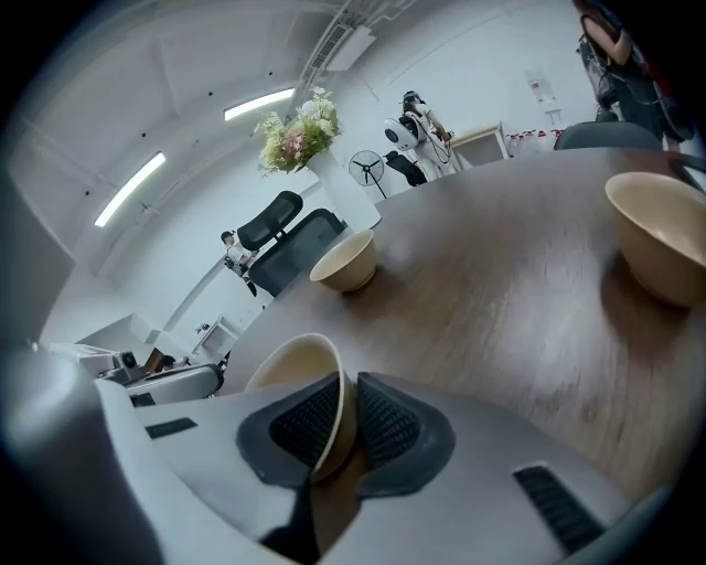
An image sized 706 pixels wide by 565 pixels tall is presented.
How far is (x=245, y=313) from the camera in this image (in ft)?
9.811

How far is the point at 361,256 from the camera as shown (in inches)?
7.98

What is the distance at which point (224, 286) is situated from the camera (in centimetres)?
272.7

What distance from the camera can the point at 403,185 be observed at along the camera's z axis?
10.210 feet

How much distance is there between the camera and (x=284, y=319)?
338 millimetres

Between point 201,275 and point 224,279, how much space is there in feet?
1.466

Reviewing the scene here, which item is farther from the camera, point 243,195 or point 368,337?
point 243,195

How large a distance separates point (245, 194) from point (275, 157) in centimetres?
332.2

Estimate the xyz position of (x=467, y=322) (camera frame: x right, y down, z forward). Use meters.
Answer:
(0.082, 0.024, 0.106)

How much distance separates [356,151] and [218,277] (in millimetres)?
3849

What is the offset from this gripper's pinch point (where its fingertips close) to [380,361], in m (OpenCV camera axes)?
(0.029, 0.006, 0.023)

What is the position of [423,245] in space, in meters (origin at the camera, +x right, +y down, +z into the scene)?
(0.097, -0.060, 0.217)

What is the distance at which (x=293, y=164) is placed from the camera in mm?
342

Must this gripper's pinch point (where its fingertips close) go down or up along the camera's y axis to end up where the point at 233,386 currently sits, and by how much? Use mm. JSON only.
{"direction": "down", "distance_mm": 138}

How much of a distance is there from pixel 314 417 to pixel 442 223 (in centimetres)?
27.4

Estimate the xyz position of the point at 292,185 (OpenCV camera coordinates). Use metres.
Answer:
(-1.260, -2.171, 3.077)

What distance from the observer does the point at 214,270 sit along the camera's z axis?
2.594 metres

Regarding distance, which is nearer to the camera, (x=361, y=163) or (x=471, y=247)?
(x=471, y=247)

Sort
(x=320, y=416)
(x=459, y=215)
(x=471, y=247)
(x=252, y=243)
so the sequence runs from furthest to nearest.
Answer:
1. (x=252, y=243)
2. (x=459, y=215)
3. (x=471, y=247)
4. (x=320, y=416)

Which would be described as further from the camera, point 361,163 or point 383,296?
point 361,163

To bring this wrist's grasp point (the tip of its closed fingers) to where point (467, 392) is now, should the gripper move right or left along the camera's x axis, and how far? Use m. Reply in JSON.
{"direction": "right", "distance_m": 0.072}

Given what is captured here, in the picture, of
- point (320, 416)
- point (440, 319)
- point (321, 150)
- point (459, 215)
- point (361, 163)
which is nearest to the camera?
point (320, 416)

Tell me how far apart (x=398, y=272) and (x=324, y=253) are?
39.1 centimetres

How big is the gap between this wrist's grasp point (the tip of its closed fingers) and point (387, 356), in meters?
0.042

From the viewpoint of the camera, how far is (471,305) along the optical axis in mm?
113

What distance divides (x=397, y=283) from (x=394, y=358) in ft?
0.304

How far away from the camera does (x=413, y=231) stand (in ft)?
0.871
